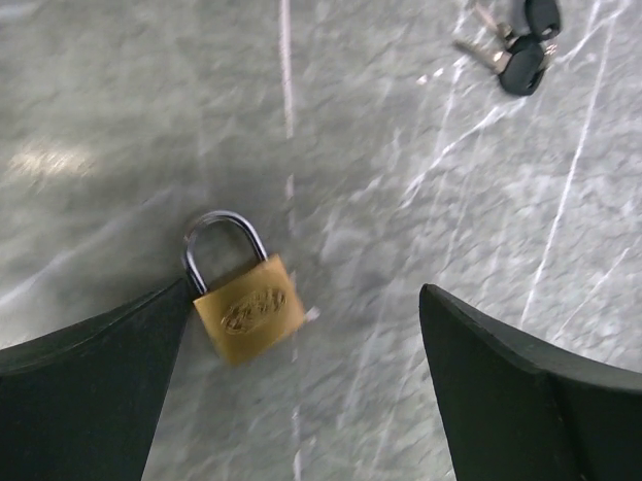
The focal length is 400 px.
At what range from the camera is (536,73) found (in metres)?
0.21

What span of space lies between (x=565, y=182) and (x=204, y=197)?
0.22 metres

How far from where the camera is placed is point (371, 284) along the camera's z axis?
0.19 m

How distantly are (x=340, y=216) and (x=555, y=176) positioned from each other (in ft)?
0.49

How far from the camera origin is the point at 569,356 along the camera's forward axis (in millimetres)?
83

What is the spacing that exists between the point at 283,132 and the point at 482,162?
113mm

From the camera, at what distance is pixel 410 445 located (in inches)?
8.39

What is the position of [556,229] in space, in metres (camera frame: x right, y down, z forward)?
(0.145, -0.007, 0.247)

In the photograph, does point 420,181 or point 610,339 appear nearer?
point 420,181

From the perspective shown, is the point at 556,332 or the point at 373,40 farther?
the point at 556,332

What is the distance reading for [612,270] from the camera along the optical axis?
0.28m

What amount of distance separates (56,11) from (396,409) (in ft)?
0.71

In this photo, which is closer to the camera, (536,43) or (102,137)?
(102,137)

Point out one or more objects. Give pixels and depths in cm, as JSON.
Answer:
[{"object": "small brass padlock", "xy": [245, 306], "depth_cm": 15.1}]

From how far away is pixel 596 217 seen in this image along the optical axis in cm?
26.4

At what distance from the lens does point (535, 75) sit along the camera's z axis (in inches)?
8.25

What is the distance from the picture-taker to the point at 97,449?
90mm

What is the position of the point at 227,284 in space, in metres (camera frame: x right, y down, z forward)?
(-0.035, 0.016, 0.149)
